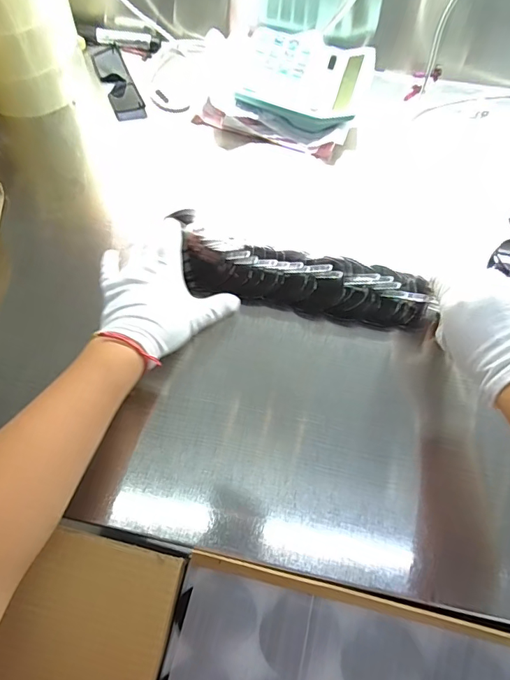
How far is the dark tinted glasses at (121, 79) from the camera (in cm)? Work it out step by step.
Opposite edges: (100, 46), (135, 120)
True size: about 10.2 cm
Apparent size = sqrt((135 - 100)^2 + (120 - 46)^2) = 82 px
Focal length: about 440 px
Depth = focal length * true size / apparent size = 440 * 10.2 / 82 = 54.7 cm
